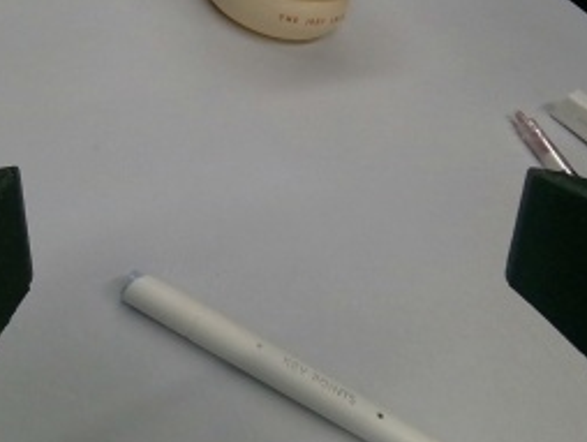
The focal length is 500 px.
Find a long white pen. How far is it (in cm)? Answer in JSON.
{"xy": [179, 313], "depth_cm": 17.5}
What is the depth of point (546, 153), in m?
0.317
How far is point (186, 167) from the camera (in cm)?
23.0
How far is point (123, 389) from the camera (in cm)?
16.1
